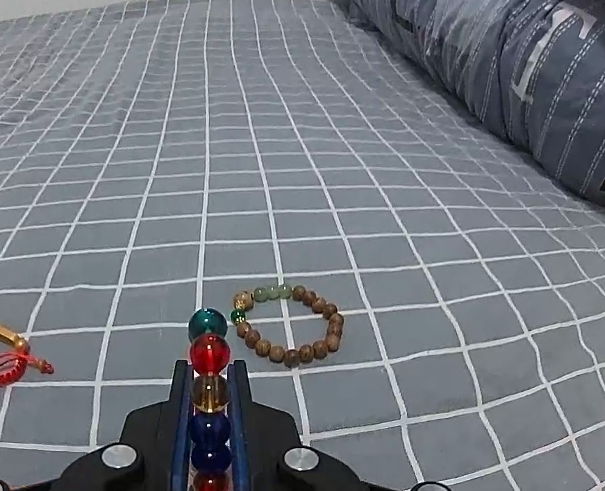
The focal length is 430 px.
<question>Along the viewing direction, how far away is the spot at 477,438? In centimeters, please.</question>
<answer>Roughly 19.2cm from the viewpoint.</answer>
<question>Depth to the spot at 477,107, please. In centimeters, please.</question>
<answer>About 56.7cm from the camera.</answer>
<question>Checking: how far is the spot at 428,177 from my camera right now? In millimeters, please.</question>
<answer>Looks like 411mm.</answer>
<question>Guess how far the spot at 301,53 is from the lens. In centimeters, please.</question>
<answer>Estimated at 73.0cm.</answer>
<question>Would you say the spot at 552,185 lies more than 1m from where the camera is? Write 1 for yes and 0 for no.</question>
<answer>0</answer>
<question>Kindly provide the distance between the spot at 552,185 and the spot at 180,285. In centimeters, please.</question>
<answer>It comes to 44.5cm.</answer>
